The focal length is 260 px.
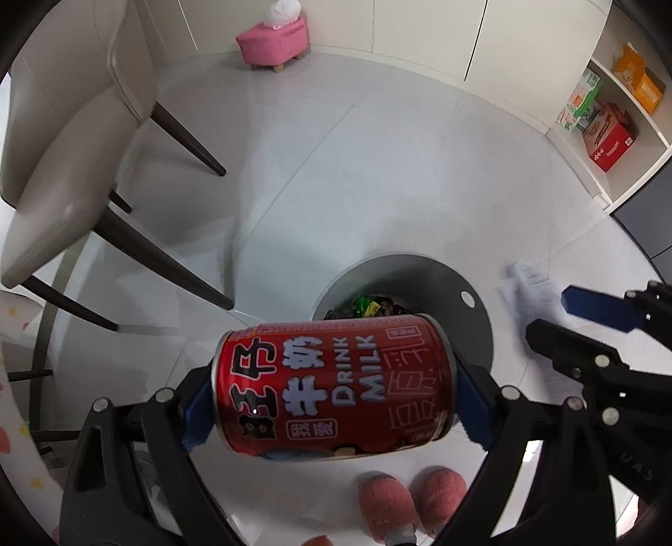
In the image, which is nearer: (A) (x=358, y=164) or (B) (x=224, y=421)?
(B) (x=224, y=421)

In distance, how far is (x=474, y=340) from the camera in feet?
1.00

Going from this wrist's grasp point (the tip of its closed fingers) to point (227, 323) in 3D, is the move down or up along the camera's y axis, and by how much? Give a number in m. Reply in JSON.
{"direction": "down", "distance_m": 0.086}

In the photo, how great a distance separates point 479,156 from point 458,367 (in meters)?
0.85

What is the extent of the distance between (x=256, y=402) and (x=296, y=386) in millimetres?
14

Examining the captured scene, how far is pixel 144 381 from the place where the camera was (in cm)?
52.4

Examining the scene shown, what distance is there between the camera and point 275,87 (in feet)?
2.81

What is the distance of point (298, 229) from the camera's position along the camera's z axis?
62.6cm

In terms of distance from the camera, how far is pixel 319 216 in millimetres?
636

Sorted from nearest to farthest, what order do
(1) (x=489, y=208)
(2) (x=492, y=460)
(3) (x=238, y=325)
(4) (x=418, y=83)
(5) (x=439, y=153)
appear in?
(2) (x=492, y=460) → (3) (x=238, y=325) → (1) (x=489, y=208) → (5) (x=439, y=153) → (4) (x=418, y=83)

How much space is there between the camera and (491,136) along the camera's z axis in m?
0.72

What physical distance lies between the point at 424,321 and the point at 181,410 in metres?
0.09

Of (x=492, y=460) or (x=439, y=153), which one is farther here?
(x=439, y=153)

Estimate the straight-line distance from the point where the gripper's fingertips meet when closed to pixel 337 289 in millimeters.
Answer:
191

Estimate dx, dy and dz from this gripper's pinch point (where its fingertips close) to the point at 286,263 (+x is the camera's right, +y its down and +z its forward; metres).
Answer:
(-0.119, -0.055, 0.469)

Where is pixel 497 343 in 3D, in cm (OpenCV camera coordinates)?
(38.4, 17.1, 51.5)

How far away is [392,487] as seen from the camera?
390 millimetres

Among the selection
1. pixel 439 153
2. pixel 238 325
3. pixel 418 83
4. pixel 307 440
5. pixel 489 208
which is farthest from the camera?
pixel 418 83

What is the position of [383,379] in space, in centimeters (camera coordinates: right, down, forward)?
(1.5, 3.4, 7.6)

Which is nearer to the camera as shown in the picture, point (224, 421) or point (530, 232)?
point (224, 421)

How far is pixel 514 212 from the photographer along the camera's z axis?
0.62m

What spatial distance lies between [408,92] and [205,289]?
3.219 feet

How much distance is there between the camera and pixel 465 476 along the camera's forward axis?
41.5 centimetres

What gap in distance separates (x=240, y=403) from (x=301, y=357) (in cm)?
2.6

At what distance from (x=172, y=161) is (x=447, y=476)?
1.26m

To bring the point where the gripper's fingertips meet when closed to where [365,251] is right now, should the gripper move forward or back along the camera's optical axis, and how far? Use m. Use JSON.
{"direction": "forward", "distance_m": 0.469}

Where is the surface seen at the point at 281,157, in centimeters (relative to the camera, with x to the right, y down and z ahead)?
(-16.7, -34.5, 70.9)
